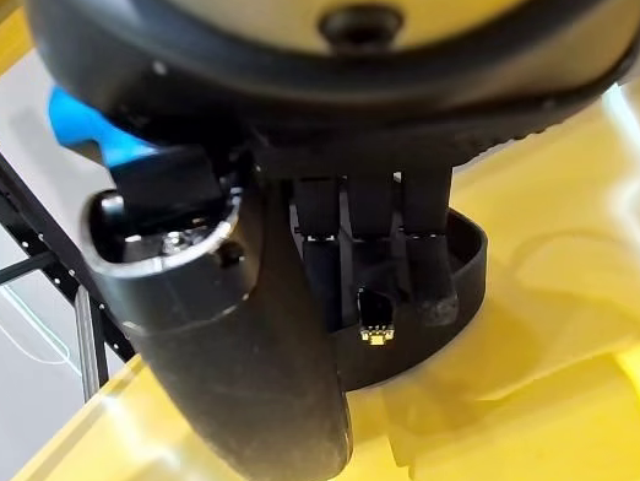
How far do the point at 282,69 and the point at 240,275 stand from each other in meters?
0.029

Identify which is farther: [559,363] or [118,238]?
[559,363]

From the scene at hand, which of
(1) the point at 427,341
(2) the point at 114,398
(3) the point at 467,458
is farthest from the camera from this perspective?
(2) the point at 114,398

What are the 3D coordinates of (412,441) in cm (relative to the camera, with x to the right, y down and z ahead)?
(3.4, 7.3, 12.8)

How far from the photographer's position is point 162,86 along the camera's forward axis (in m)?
0.052

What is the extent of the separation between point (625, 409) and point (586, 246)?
98 millimetres

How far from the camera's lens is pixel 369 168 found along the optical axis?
0.066m

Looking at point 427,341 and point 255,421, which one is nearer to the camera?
point 255,421

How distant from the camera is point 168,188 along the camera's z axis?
6.1 cm

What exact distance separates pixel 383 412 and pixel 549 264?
0.354 ft

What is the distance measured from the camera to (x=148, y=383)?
379mm

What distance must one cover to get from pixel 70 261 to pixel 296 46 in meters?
0.586

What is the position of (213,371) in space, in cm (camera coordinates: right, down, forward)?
(-1.8, 2.2, 6.1)

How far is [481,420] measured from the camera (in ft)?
0.392

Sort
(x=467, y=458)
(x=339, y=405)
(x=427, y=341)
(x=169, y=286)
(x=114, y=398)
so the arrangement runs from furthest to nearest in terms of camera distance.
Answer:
(x=114, y=398), (x=427, y=341), (x=467, y=458), (x=339, y=405), (x=169, y=286)

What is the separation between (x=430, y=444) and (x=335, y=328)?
53 millimetres

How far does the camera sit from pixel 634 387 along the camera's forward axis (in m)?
0.100

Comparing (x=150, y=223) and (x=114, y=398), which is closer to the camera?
(x=150, y=223)

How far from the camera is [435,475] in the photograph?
0.111 m

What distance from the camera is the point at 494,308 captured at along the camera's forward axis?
168 millimetres

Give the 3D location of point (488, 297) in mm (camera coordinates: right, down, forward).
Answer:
(84, 28, 179)

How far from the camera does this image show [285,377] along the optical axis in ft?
0.217

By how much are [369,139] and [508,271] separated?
16.2cm
